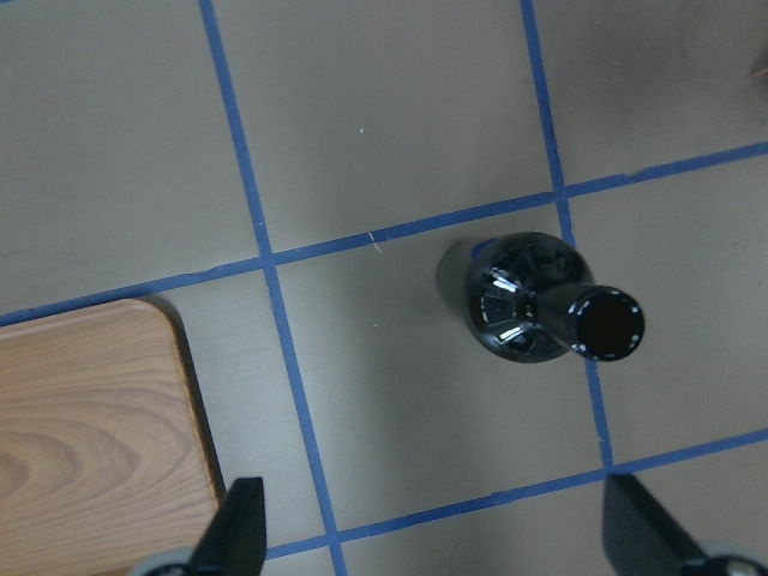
Prompt: gripper to the tray @ (x=84, y=433): go left or go right?
Response: left

Prompt: Am I to the right of the wine bottle @ (x=546, y=315), meaning I should slide left?
Response: No.

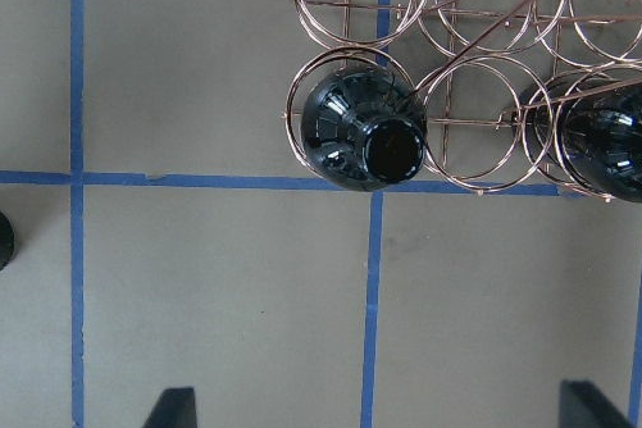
Prompt: gripper to the basket @ (x=481, y=24): go left or go right?
Response: right

